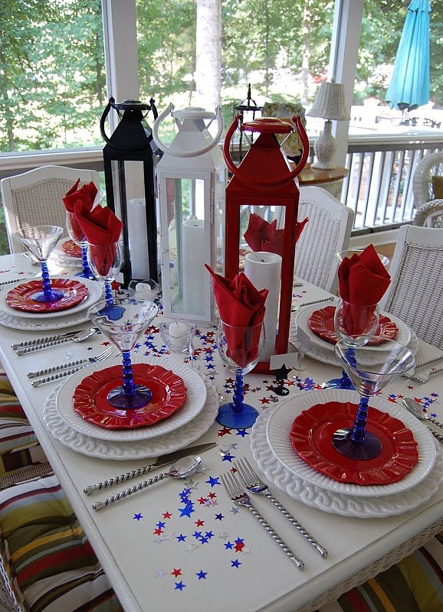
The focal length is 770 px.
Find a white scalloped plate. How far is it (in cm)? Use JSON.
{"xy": [135, 445], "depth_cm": 141.5}
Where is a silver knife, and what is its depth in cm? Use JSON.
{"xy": [149, 468], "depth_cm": 137.5}
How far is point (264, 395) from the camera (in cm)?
159.9
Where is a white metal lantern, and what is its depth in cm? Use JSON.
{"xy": [191, 211], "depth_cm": 184.1}
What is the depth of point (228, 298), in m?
1.456
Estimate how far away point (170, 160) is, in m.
1.739
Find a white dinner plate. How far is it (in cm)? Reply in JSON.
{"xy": [336, 497], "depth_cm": 130.6}
